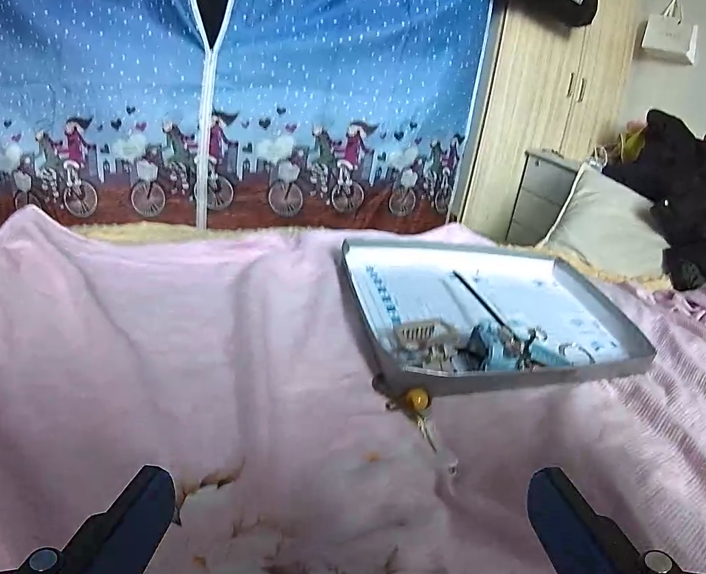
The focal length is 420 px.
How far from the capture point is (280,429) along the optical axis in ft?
0.915

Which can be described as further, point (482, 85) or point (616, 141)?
point (616, 141)

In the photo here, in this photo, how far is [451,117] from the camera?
1.180 m

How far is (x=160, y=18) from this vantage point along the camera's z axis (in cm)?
79.5

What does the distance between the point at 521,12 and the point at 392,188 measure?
0.777m

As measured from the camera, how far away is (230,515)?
196 millimetres

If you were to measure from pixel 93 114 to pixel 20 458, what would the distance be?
3.171 feet

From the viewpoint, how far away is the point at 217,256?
0.475m

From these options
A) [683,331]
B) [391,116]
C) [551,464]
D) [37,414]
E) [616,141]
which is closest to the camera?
[37,414]

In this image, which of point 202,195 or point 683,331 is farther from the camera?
point 202,195

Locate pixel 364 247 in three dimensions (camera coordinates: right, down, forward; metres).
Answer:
(0.015, -0.051, 0.541)

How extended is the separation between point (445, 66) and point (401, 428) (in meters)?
1.090

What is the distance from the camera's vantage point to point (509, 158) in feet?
4.406

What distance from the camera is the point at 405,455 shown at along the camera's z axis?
0.274 metres

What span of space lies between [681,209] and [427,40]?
0.779 m

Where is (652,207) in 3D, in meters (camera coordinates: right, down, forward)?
(0.719, -0.221, 0.816)

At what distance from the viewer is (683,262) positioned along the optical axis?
0.734 metres

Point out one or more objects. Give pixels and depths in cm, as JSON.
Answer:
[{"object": "pink bedspread", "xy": [72, 381], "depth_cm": 25.5}, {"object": "yellow bead", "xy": [417, 399], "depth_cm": 31.9}, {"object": "shallow grey tin tray", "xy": [550, 314], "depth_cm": 50.2}]
